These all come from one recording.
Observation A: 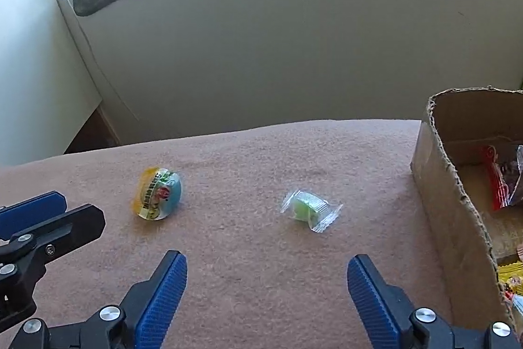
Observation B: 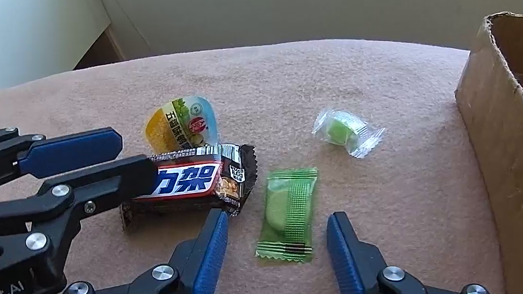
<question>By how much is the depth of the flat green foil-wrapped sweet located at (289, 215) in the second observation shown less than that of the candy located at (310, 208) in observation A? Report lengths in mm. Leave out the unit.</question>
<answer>36</answer>
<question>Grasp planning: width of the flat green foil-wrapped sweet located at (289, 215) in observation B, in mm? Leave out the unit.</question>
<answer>22</answer>
